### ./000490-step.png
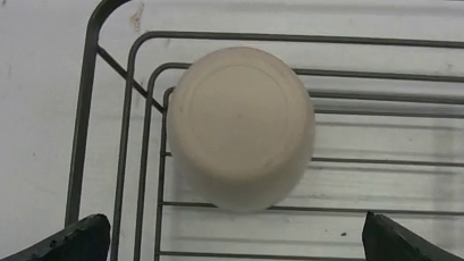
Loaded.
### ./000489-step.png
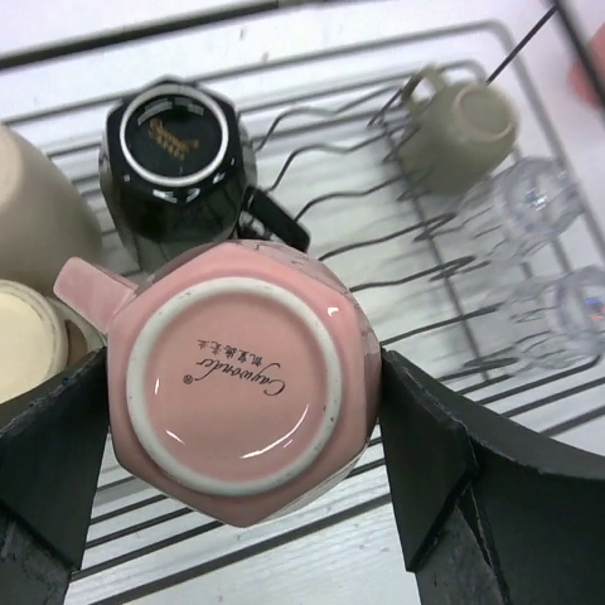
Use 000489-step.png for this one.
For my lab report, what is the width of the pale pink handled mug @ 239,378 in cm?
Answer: about 7 centimeters
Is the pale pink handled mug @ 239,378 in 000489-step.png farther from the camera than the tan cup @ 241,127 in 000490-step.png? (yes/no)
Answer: no
